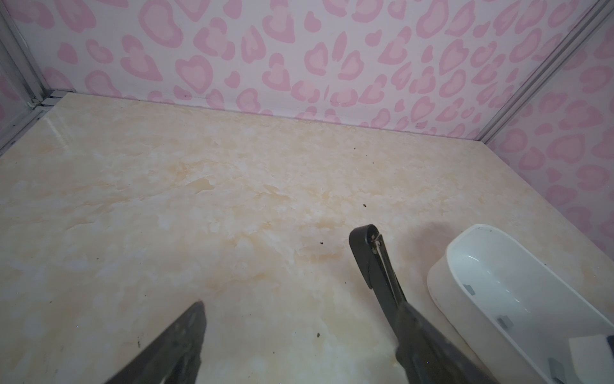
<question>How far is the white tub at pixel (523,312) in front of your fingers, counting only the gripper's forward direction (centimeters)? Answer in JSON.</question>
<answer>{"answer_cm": 14.7}</answer>
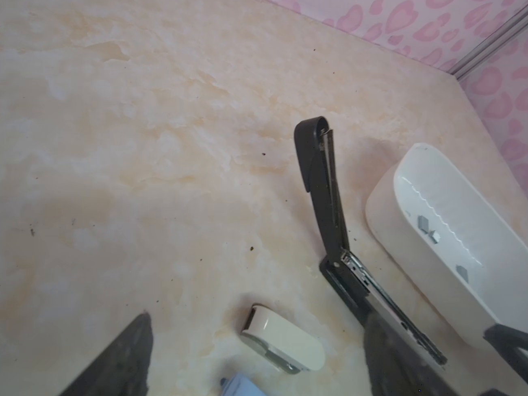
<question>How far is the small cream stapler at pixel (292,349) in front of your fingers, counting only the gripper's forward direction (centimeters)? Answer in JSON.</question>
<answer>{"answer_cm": 7.1}</answer>
